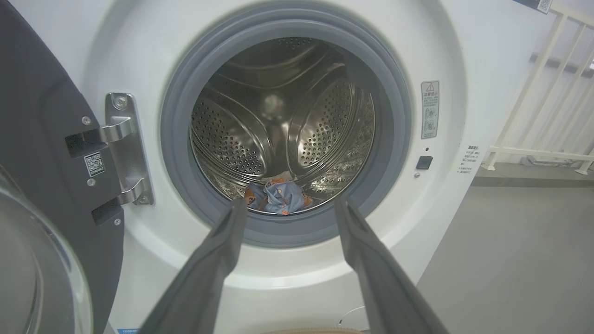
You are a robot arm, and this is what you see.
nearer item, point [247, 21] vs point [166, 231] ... point [247, 21]
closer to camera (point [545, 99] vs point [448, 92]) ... point [448, 92]
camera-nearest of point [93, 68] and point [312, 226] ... point [93, 68]
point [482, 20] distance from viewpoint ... 24.7 cm
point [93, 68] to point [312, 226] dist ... 34.2 cm
